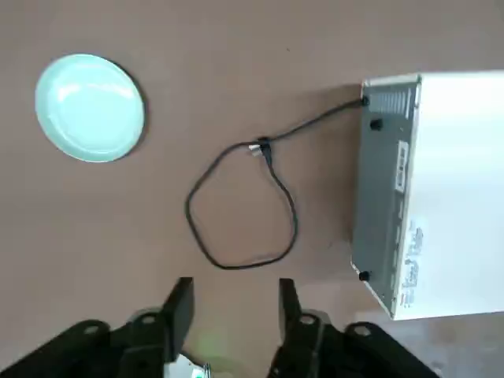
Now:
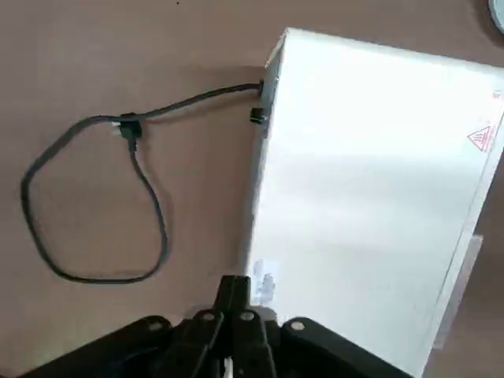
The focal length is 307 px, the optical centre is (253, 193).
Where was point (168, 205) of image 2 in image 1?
[295, 198]
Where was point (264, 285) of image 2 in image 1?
[417, 235]
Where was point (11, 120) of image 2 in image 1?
[174, 158]
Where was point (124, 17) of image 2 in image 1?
[250, 67]
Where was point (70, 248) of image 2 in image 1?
[224, 245]
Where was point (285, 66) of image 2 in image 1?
[423, 97]
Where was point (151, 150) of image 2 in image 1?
[279, 160]
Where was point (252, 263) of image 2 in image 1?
[409, 222]
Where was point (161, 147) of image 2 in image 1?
[286, 157]
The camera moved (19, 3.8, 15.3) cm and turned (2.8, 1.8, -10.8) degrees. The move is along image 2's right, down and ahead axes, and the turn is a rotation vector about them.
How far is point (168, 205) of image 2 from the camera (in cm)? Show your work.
In image 1: (295, 198)
Lens distortion: small
With the camera's turn undone = (295, 198) rotated by (-2.8, -1.8, 10.8) degrees = (282, 220)
Shift in x = 282 - 168 = 114 px
Pixels from centre = 282 - 253 = 29 px
Depth = (focal length · move right - pixels from centre · move ahead) / shift = (307 · 19 - 29 · 15.3) / 114 = (5833 - 443.7) / 114 = 5389.3 / 114 = 47.3 cm
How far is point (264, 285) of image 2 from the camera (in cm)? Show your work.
In image 1: (417, 235)
Lens distortion: small
With the camera's turn undone = (417, 235) rotated by (-2.8, -1.8, 10.8) degrees = (394, 279)
Shift in x = 394 - 264 = 130 px
Pixels from centre = 394 - 253 = 141 px
Depth = (focal length · move right - pixels from centre · move ahead) / shift = (307 · 19 - 141 · 15.3) / 130 = (5833 - 2157.3) / 130 = 3675.7 / 130 = 28.3 cm
